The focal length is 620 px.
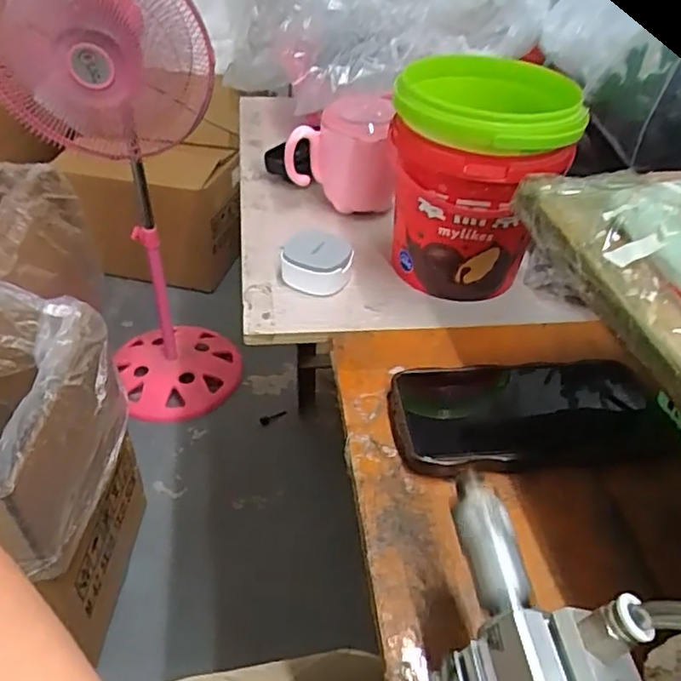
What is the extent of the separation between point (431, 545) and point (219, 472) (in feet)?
3.118

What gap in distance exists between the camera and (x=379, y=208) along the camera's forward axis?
0.592 m

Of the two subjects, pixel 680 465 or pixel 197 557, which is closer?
pixel 680 465

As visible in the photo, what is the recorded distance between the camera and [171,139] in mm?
1108

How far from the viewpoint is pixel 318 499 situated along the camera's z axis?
115.9 centimetres

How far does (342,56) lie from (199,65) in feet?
1.610

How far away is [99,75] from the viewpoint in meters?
0.898

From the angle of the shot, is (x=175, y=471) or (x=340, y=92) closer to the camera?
(x=340, y=92)

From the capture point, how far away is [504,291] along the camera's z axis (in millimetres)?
521

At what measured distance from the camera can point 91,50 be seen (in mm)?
877

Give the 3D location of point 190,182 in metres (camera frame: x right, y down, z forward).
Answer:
(-0.362, -0.381, 1.492)

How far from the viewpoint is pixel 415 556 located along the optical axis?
325 mm

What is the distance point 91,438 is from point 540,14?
0.719 meters

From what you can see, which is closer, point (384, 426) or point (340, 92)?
point (384, 426)

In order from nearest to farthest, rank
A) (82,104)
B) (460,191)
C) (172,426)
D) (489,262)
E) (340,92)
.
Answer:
(460,191) < (489,262) < (340,92) < (82,104) < (172,426)

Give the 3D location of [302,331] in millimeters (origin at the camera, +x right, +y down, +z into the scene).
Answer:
(-28, -7, 464)

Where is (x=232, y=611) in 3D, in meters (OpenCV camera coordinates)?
(-0.185, 0.465, 1.061)

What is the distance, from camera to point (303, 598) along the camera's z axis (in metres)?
1.056

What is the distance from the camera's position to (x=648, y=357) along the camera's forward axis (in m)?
0.264

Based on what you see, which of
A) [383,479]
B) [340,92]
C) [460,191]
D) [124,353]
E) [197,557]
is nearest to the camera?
[383,479]

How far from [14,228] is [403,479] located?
0.976 meters

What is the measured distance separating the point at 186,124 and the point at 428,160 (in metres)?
0.768

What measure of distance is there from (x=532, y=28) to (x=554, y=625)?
0.638 meters
